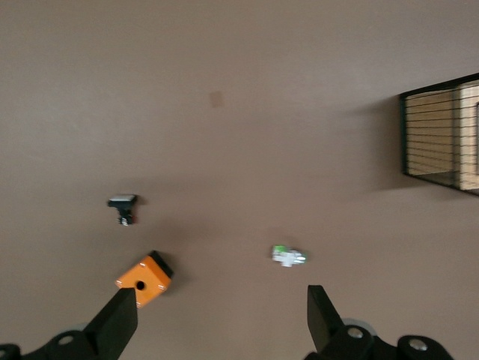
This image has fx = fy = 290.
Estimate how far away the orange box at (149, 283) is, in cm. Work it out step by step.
True size ≈ 7.5 cm
Edges: (135, 266), (158, 295)
Apparent size = √((158 − 135)² + (295 − 266)²) = 37 px
Depth = focal length × true size / apparent size = 290 × 7.5 / 37 = 58.8 cm
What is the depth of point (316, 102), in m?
0.553
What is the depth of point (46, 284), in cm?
65.9
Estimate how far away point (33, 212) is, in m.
0.627
